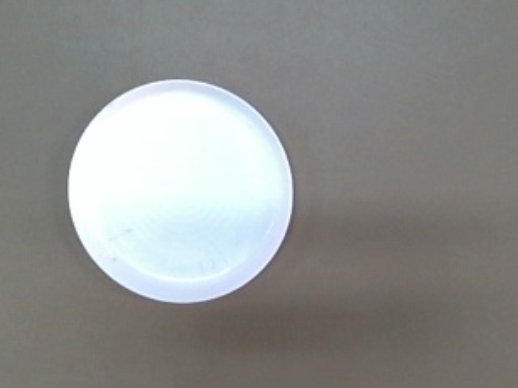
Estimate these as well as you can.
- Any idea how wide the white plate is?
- 18.5 cm.
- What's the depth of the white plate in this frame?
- 54.9 cm.
